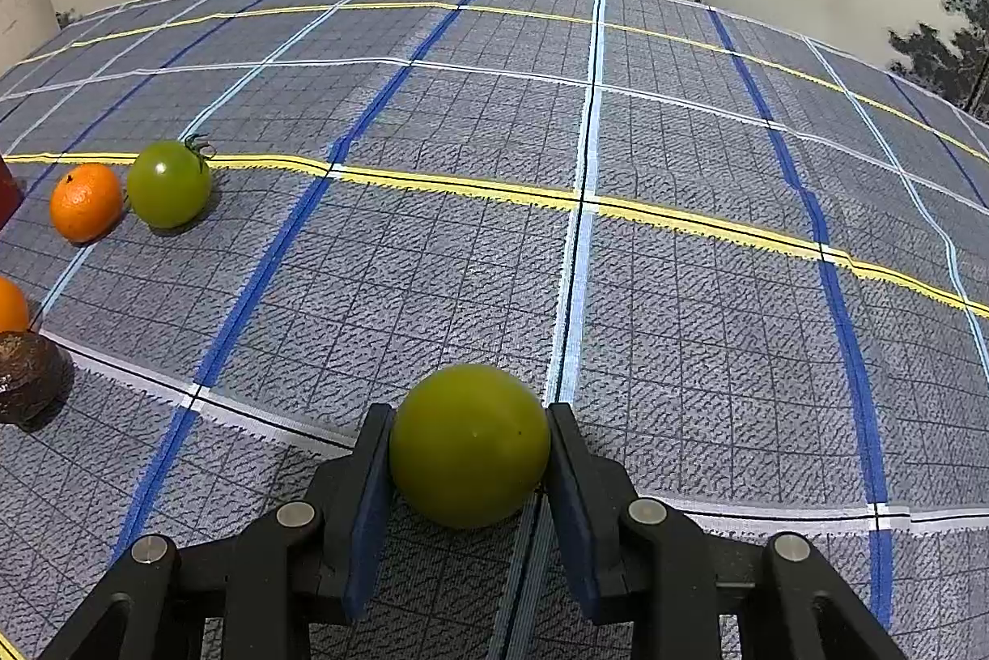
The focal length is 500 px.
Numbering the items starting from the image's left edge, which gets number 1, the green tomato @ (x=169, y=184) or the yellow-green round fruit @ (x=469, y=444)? the green tomato
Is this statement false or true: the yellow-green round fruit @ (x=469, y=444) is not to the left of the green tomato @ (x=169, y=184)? true
